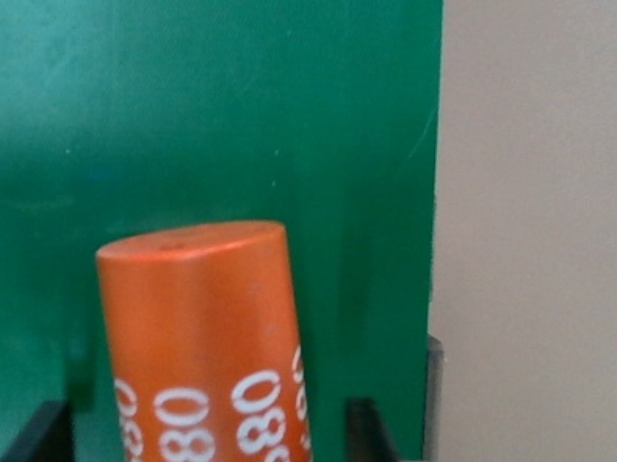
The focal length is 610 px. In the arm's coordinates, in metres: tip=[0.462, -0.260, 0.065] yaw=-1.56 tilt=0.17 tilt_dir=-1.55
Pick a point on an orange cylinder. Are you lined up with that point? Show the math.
Orange cylinder: at (198, 298)
Where the gripper would land: (211, 424)
Error right in the picture ≈ -0.005 m
Error up in the picture ≈ 0.044 m
Picture right, in the arm's axes = (cos(yaw), sin(yaw)) = (cos(-1.56), sin(-1.56)) = (0.011, -1.000)
Picture up, in the arm's axes = (-sin(yaw), cos(yaw)) = (1.000, 0.011)
Move = error right · picture right + error up · picture up = -0.005 · (0.011, -1.000) + 0.044 · (1.000, 0.011) = (0.044, 0.005) m
Target = tip + move = (0.462, -0.260) + (0.044, 0.005) = (0.506, -0.255) m
Distance to move = √(0.044² + 0.005²) = 0.044 m
Lined up (within 0.02 m)? 0.044 ≥ 0.02, so no
